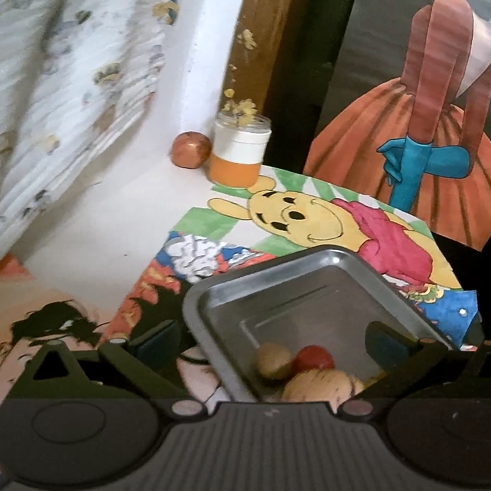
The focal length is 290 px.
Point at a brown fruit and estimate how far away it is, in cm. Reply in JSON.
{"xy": [190, 148], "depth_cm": 42.5}
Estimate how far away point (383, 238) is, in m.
0.41
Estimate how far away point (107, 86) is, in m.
0.21
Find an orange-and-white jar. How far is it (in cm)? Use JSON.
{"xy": [235, 158], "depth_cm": 39.8}
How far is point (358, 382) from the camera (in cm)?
15.8
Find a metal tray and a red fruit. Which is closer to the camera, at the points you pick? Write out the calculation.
Metal tray: at (320, 295), depth ~ 28.1 cm
Red fruit: at (312, 357), depth ~ 19.2 cm
Depths: 19.2 < 28.1
Answer: red fruit
